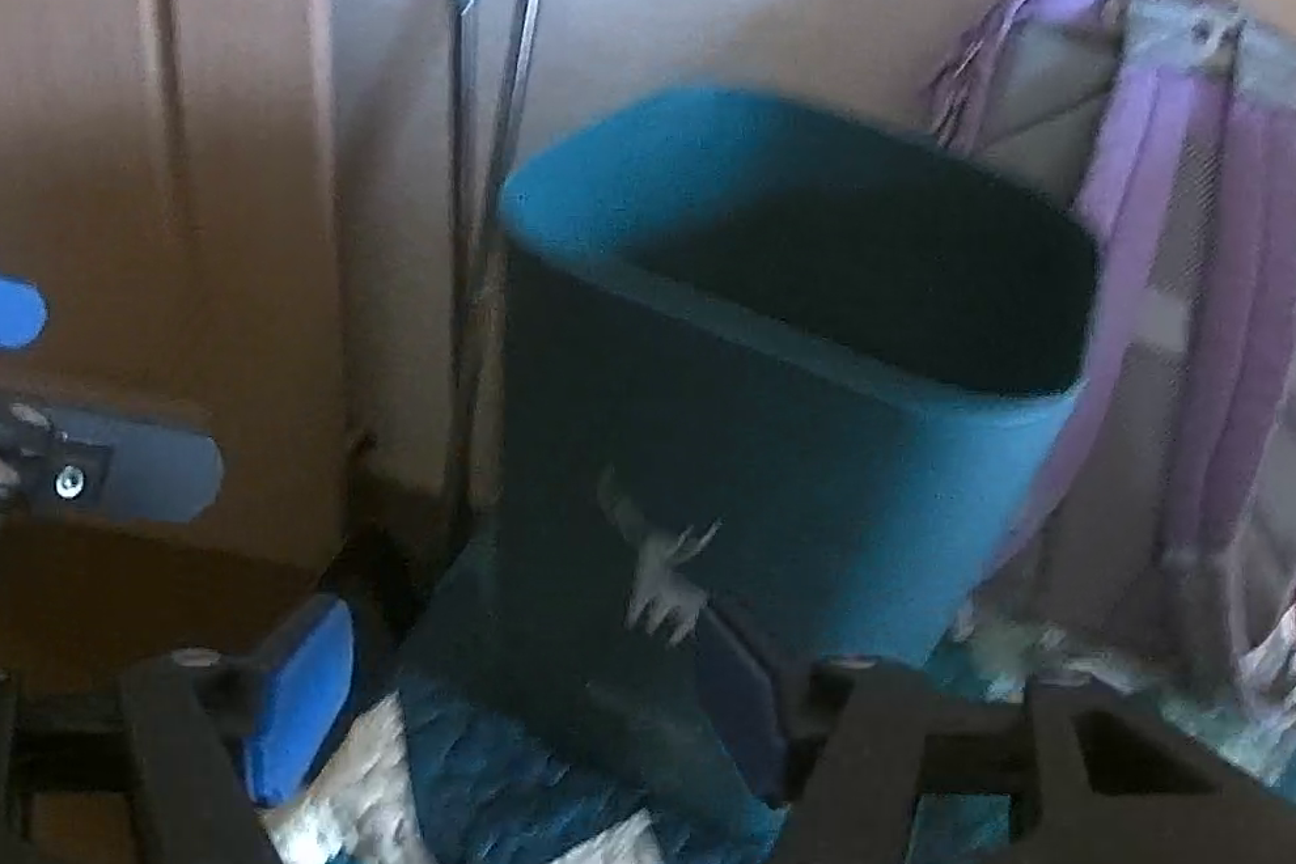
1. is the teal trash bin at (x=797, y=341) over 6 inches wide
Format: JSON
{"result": true}
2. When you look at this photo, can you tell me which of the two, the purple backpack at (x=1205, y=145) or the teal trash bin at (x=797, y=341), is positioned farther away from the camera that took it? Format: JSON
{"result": "purple backpack"}
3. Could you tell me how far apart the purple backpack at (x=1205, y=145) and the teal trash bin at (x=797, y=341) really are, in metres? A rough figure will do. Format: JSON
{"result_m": 0.41}
